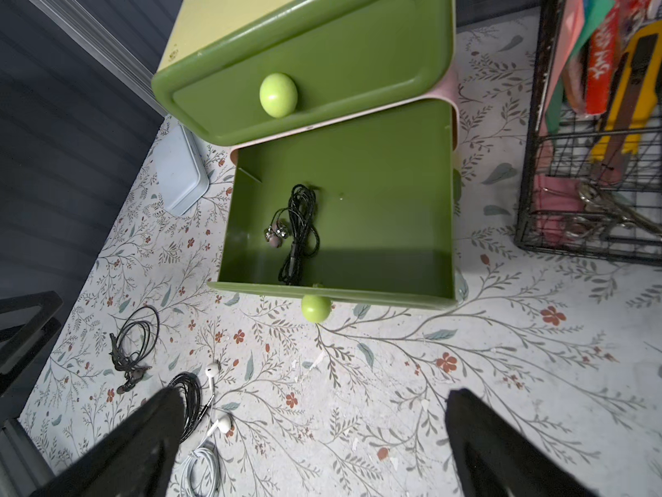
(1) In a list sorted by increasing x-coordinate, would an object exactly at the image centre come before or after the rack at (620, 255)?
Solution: before
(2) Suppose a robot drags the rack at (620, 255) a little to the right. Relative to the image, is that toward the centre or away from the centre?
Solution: away from the centre
